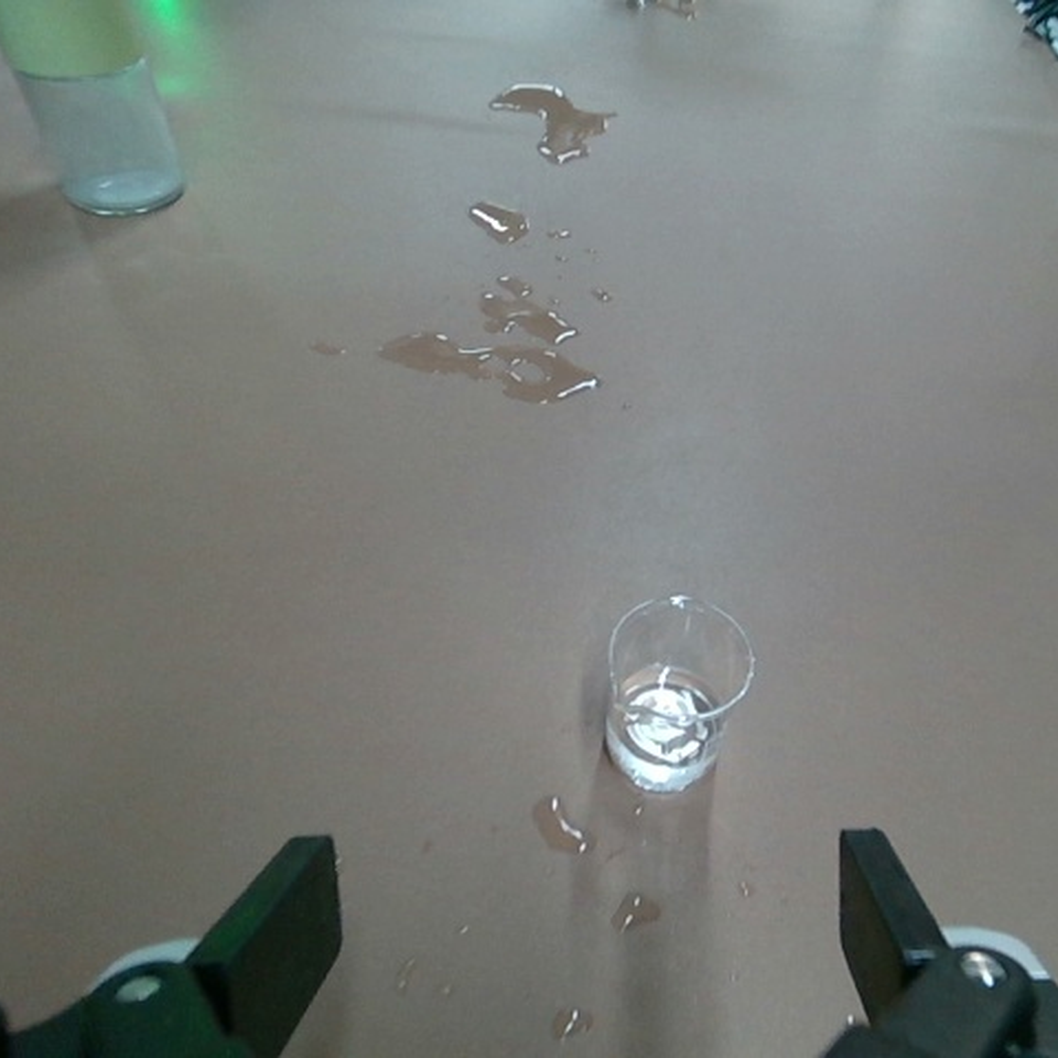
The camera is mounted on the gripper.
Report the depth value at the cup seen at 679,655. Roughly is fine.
37 cm

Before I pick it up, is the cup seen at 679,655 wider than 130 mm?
no

